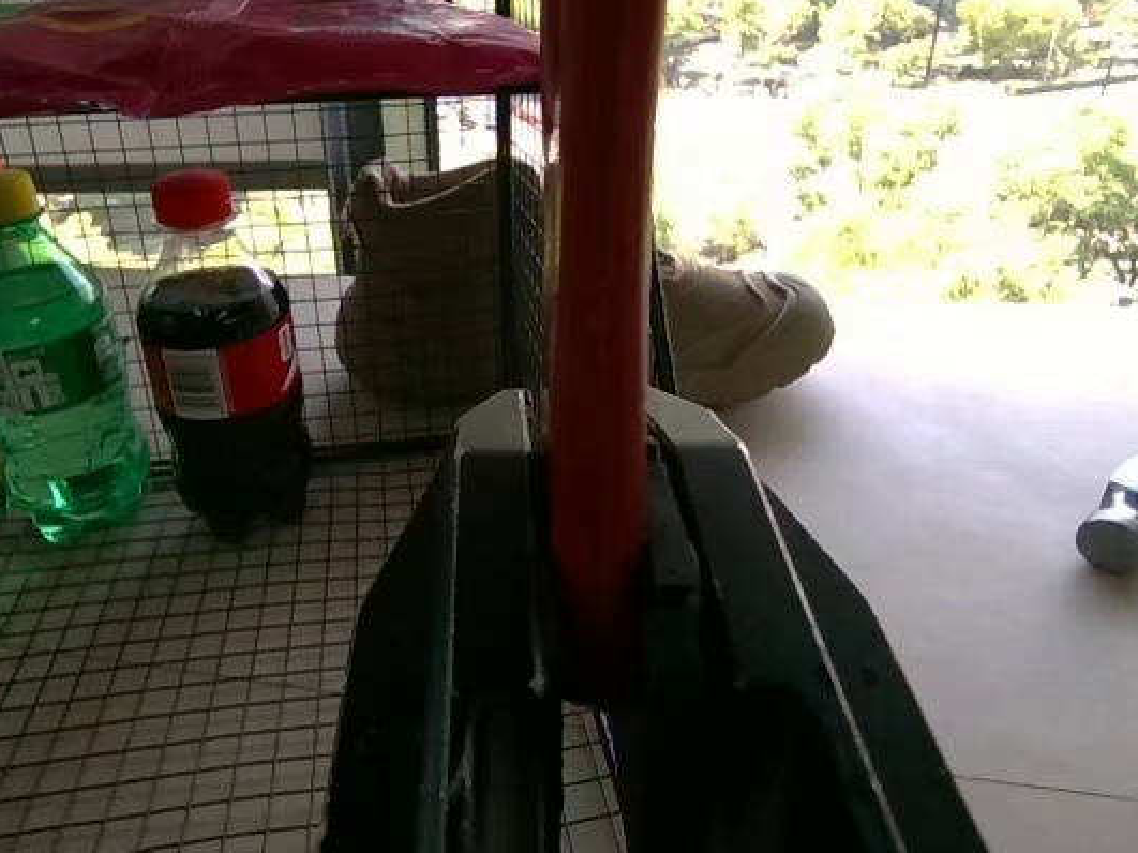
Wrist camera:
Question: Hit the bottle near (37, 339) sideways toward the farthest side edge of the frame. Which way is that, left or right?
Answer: right

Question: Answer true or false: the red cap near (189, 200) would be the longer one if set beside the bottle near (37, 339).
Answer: false

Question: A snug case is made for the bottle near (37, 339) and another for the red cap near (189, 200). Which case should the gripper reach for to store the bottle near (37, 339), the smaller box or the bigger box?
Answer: the bigger box

